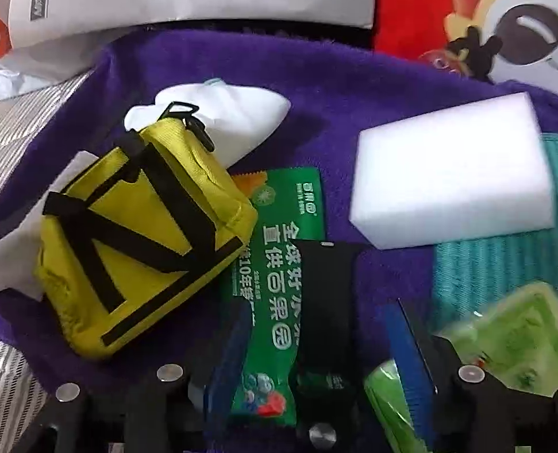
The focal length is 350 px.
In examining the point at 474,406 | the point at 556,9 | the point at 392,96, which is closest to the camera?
the point at 474,406

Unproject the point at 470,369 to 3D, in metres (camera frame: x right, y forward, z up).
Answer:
(0.046, 0.073, -0.036)

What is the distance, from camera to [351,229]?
0.17m

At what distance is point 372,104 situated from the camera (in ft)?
0.62

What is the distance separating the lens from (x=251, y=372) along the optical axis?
137 mm

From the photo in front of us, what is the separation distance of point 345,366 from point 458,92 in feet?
0.49

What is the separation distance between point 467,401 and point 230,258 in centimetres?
11.0

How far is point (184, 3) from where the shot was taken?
20.0 cm

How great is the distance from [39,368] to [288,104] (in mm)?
183

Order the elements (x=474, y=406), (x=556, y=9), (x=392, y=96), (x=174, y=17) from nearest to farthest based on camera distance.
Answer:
(x=474, y=406)
(x=556, y=9)
(x=392, y=96)
(x=174, y=17)

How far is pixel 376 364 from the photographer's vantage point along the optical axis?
0.13 m

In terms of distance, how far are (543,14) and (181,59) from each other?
0.729 ft

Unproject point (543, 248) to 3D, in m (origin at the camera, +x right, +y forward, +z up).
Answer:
(0.107, 0.115, -0.010)

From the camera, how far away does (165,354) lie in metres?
0.15

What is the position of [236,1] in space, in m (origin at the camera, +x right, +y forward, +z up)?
(-0.031, 0.190, 0.141)

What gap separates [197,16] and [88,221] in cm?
15.6

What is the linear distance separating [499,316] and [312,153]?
0.13 metres

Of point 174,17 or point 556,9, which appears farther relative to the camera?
point 174,17

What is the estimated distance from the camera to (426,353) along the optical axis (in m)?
0.08

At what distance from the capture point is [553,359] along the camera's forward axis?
0.253 feet

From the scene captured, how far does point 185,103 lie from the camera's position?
0.16 meters

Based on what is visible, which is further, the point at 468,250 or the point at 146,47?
the point at 146,47
